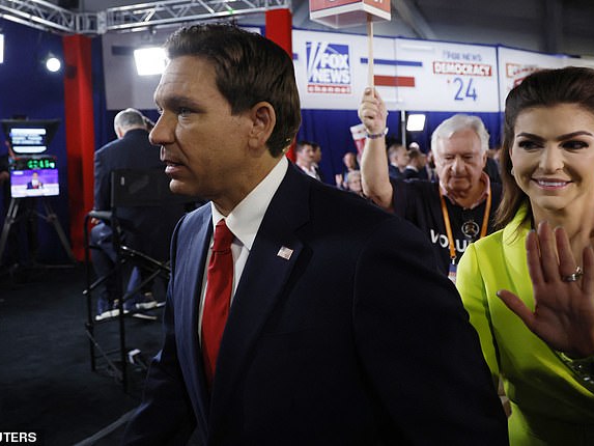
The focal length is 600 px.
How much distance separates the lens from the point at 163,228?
4.08 metres

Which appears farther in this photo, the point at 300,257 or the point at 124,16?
the point at 124,16

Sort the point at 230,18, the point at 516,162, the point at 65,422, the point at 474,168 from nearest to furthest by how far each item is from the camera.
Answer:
the point at 516,162, the point at 474,168, the point at 65,422, the point at 230,18

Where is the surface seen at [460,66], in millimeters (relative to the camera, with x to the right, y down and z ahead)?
(2419, -2306, 8924)

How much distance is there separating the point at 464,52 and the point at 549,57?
8.39 ft

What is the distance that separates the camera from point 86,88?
815 centimetres

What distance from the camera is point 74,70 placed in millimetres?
8108

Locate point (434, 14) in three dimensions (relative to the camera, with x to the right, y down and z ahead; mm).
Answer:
(2769, -4197, 12125)

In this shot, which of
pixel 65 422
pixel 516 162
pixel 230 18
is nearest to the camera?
pixel 516 162

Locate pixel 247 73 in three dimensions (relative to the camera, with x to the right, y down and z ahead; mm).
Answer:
(-90, -272, 1090)

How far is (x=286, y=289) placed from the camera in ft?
3.33

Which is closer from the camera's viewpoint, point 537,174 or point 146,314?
point 537,174

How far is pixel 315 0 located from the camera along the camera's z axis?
6.21 feet

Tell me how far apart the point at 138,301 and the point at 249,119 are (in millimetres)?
4360

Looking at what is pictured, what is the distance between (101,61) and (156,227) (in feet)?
16.5

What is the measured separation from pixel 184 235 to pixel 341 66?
21.9 ft

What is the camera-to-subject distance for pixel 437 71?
8675mm

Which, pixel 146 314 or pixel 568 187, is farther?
pixel 146 314

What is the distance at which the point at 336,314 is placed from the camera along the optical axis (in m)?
0.97

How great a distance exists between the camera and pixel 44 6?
7612mm

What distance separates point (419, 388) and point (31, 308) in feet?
17.4

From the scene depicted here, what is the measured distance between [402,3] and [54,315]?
8922mm

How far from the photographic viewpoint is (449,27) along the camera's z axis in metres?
12.3
